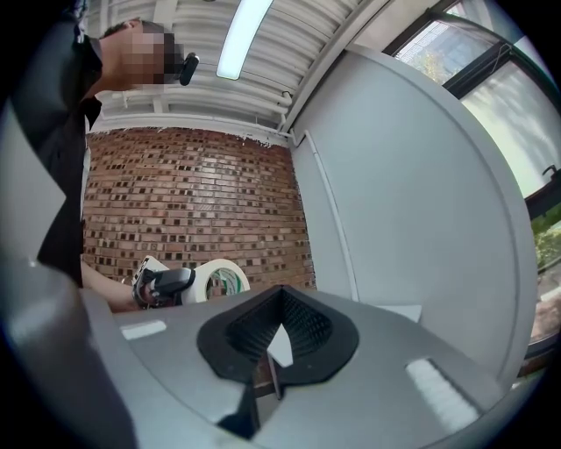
What's the distance to point (x=307, y=261) from the camera position in meters? Leave out the unit.
1.136
What's the distance to point (x=344, y=185) from the camera position in meters? Leave out the unit.
0.883
What's the distance to point (x=305, y=236) from the camera position in meters? Leave out the unit.
1.224
What's the distance to point (x=272, y=210) from the camera position in meters? Leave out the unit.
1.161
What's the distance to point (x=294, y=208) from the camera position in meters? Leave out the unit.
1.282
What's the distance to point (x=324, y=127) from the camera position in meters? Leave out the unit.
1.042
